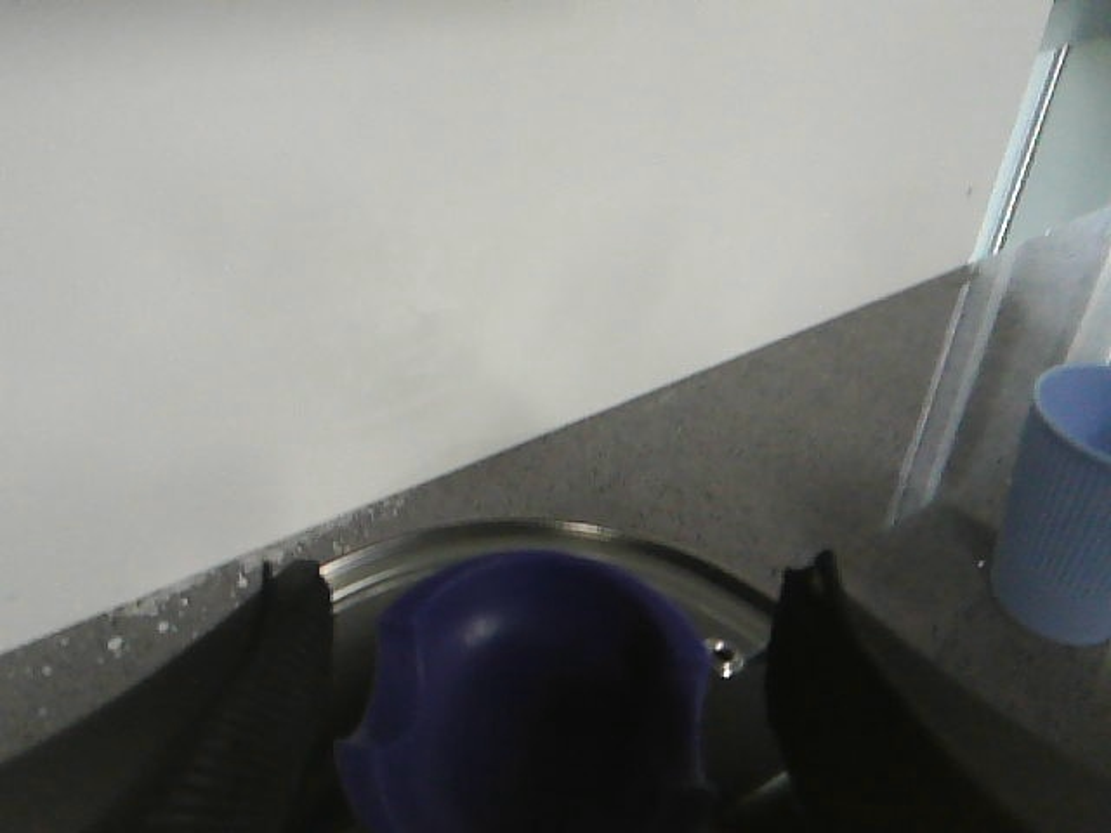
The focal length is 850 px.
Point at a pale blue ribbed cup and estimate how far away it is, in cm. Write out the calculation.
Position in the image: (1051, 571)
Endpoints: (1051, 370), (1051, 639)
Apparent size = 639 - 370 = 269 px
Real size ≈ 12.1 cm
Depth = focal length · real size / apparent size = 850 · 12.1 / 269 = 38.2 cm
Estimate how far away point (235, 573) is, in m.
0.408
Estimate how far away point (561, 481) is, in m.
0.470
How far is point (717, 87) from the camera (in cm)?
45.3
